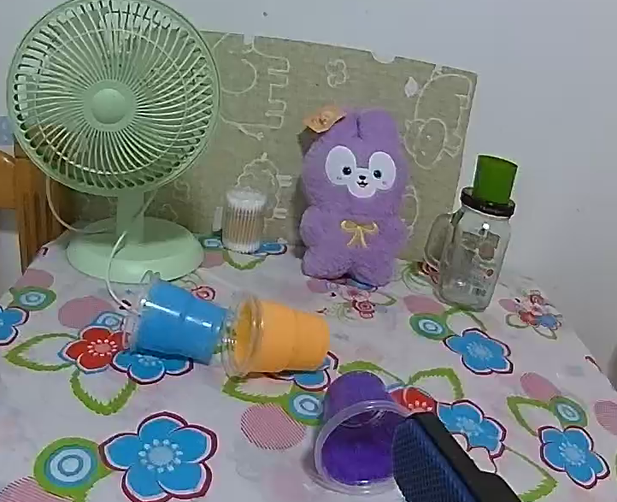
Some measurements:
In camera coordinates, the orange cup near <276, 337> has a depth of 44.1 centimeters.
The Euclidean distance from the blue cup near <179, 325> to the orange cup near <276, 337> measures 8.5 centimeters.
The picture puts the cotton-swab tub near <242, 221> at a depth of 70.1 centimeters.
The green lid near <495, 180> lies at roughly 61.0 centimeters from the camera.
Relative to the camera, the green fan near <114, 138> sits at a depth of 47.9 centimeters.
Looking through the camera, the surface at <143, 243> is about 63.6 centimeters away.
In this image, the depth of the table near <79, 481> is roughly 31.4 centimeters.
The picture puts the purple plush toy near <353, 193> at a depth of 64.7 centimeters.
